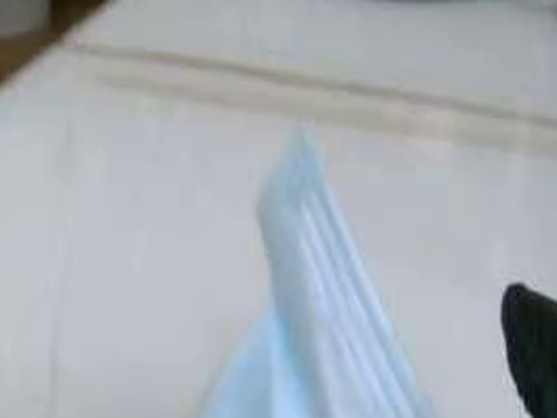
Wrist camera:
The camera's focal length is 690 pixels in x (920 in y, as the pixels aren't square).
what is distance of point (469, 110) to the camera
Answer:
39.2 cm
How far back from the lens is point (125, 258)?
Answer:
28.6 cm
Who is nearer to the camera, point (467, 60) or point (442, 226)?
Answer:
point (442, 226)
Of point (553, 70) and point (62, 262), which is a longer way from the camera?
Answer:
point (553, 70)
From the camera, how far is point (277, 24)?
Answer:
46.6 cm
